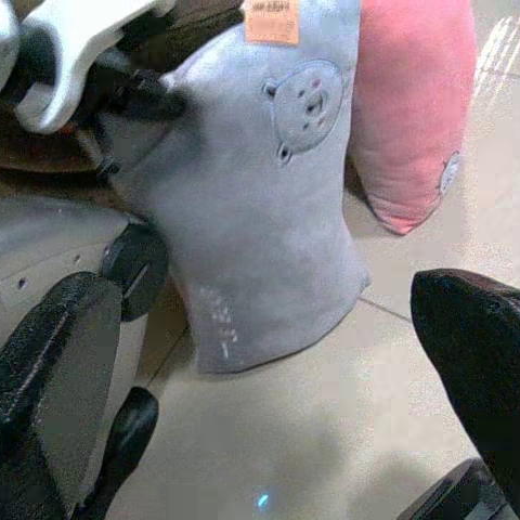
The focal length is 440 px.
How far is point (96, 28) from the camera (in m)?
0.23
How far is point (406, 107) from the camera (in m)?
0.49
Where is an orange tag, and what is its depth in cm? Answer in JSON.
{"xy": [272, 21], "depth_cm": 33.9}
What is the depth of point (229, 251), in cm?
44.1
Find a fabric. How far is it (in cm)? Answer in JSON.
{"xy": [241, 184], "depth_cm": 39.2}
